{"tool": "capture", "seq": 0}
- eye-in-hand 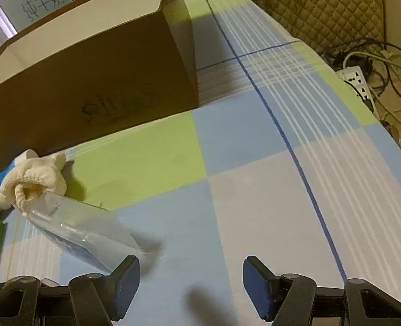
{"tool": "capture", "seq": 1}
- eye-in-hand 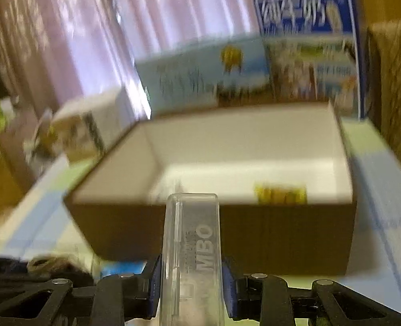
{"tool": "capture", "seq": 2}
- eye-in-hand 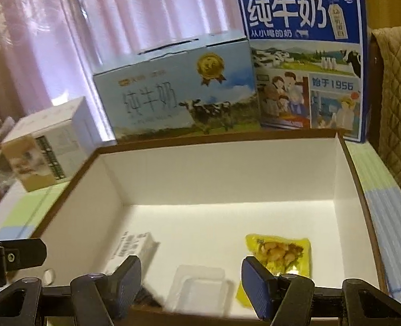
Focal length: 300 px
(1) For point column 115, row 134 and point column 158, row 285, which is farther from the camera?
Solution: point column 115, row 134
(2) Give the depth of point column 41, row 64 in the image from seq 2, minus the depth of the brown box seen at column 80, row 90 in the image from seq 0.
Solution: 113.0 centimeters
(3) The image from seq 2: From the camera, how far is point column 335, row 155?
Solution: approx. 35.9 centimeters
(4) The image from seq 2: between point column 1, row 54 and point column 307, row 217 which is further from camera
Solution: point column 1, row 54
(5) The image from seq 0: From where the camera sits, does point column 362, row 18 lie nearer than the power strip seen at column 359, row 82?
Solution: nope
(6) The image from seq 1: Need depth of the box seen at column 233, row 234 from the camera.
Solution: approx. 29.6 centimeters
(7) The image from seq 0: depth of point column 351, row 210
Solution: approx. 19.6 centimeters
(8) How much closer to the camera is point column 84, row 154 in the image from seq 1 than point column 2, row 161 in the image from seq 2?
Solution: 33.9 centimeters
